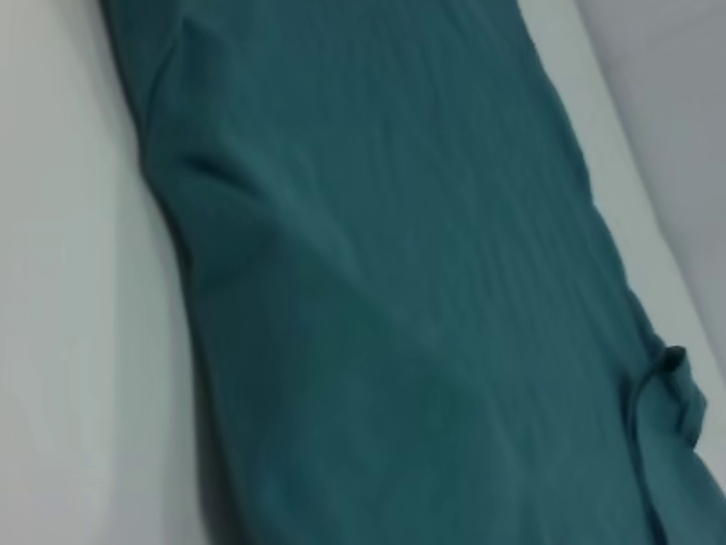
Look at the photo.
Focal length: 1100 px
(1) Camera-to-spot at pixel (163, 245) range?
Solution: 274mm
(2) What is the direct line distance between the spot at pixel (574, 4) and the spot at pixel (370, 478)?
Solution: 939mm
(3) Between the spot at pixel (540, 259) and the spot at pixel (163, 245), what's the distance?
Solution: 310mm
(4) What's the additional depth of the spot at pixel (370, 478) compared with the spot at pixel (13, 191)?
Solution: 68mm
